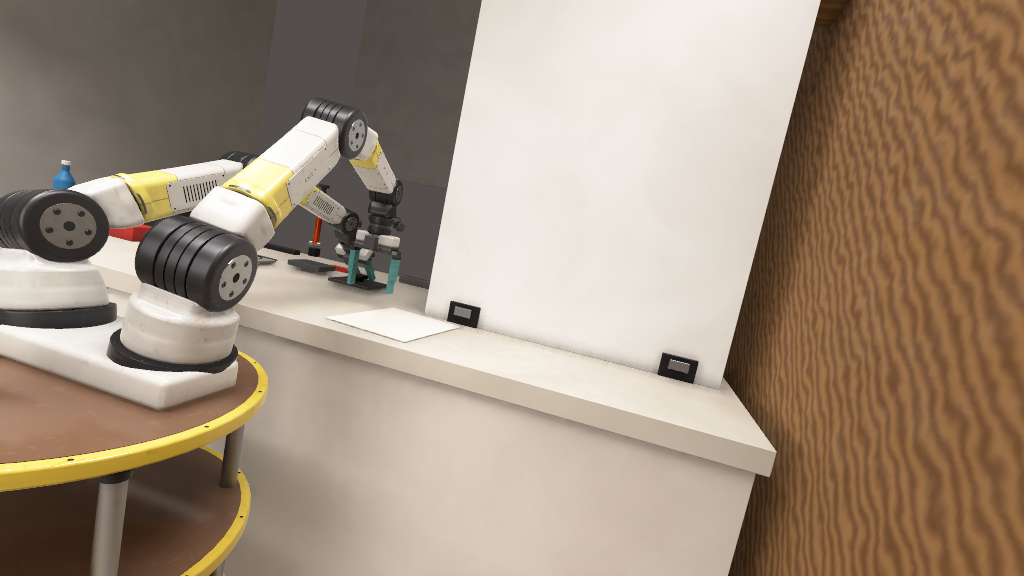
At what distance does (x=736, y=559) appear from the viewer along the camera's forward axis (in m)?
1.096

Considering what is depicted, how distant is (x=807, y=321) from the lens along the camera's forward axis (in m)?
1.003

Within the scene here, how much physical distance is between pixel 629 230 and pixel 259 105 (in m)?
4.744

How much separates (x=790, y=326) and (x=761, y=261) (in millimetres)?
434

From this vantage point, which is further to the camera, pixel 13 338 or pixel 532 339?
pixel 532 339

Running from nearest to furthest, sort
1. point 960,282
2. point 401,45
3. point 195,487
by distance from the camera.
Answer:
point 960,282 < point 195,487 < point 401,45

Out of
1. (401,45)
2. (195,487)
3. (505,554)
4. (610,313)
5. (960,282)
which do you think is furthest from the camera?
(401,45)

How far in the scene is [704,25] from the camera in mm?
1192

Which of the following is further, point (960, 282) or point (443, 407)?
point (443, 407)

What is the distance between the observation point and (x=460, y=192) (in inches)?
54.00

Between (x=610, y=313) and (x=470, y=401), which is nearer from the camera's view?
(x=470, y=401)

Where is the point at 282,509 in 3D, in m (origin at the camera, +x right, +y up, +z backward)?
(-0.539, -0.520, -1.153)

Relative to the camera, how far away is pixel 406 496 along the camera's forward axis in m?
1.070

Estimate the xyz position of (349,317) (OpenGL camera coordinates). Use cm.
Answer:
(-39.4, -7.2, -119.1)

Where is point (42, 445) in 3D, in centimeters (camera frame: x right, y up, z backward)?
(-53.0, -17.8, -55.4)

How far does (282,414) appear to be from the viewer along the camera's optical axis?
3.724ft

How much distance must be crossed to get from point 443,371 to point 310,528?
0.516m

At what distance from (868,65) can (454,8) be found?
21.426 feet

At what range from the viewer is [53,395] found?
667 millimetres

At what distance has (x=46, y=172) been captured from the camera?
10.572 ft

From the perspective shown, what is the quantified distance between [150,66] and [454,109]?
11.606 ft

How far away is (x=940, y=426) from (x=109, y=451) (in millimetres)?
944

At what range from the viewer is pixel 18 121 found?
3024 millimetres
